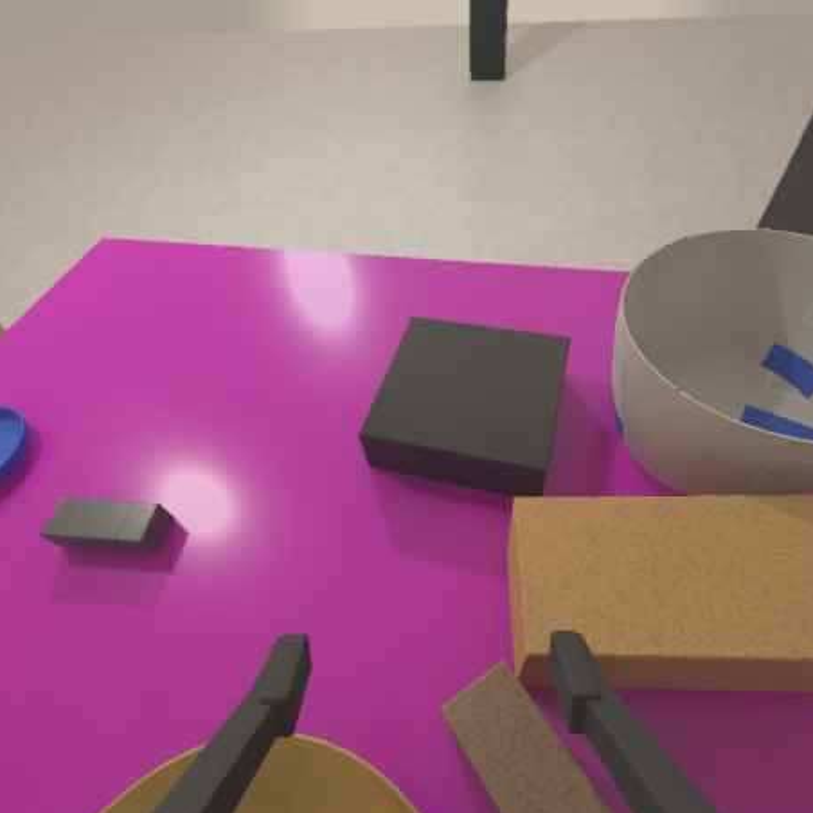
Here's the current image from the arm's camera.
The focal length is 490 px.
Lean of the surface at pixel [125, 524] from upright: 90 deg
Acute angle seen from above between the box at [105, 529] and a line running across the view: 8 deg
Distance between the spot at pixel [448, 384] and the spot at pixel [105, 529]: 0.202 m
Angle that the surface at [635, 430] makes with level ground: 77 deg
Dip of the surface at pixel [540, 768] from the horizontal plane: 0 deg
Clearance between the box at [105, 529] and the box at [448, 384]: 0.115 m
